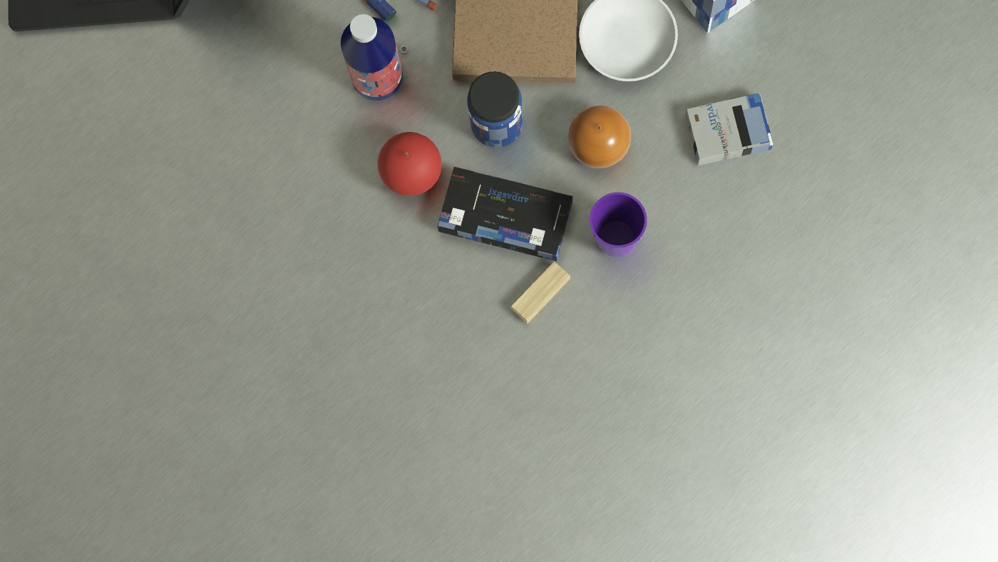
Give me the depth of the box near (x=728, y=128). Answer: approx. 2.52 metres
What's the range from the camera to the cup near (x=617, y=222)? Answer: approx. 2.52 metres
Depth estimate for the block near (x=540, y=292), please. Answer: approx. 2.49 metres
Length of the straight line joining the block near (x=540, y=292) and the bowl near (x=628, y=37)? Answer: approx. 0.34 metres
Estimate the camera's range to the bowl near (x=628, y=37). Answer: approx. 2.57 metres
What depth does the camera see pixel (x=553, y=292) at? Answer: approx. 2.49 metres
